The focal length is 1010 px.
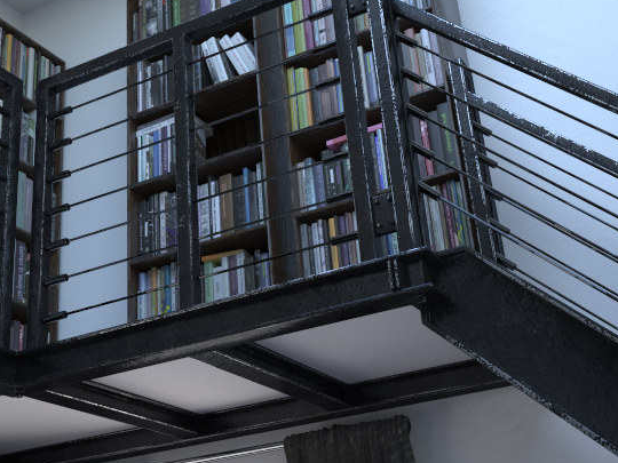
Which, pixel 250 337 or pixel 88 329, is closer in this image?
pixel 250 337

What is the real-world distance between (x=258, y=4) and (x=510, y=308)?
3.49ft

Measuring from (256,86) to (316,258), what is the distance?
0.74 meters

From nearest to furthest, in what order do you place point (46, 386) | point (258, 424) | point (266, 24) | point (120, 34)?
point (46, 386) < point (258, 424) < point (266, 24) < point (120, 34)

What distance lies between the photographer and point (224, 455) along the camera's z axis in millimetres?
3249

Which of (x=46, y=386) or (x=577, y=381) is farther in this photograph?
(x=46, y=386)

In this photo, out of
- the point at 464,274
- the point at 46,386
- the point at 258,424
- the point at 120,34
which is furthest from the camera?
the point at 120,34

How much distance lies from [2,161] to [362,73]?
45.5 inches

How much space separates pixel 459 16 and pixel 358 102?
1.19 meters

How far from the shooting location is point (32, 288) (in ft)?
8.87

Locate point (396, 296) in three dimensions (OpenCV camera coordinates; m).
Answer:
(0.18, 0.14, 2.17)

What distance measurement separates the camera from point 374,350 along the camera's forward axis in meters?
2.81

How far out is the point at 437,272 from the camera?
2251mm

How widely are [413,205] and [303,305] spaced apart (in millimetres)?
334

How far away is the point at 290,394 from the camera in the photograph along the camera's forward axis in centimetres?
293

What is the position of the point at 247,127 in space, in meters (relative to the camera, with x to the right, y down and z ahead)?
(-0.23, -0.38, 3.72)

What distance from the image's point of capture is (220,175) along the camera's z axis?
3481 millimetres

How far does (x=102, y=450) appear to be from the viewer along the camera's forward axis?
3.52 metres

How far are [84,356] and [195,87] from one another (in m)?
1.33

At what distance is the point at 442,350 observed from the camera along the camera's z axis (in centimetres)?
286

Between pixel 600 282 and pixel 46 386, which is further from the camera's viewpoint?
pixel 600 282

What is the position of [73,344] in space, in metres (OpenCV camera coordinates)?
(-0.60, 0.29, 2.57)

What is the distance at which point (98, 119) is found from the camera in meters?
4.12
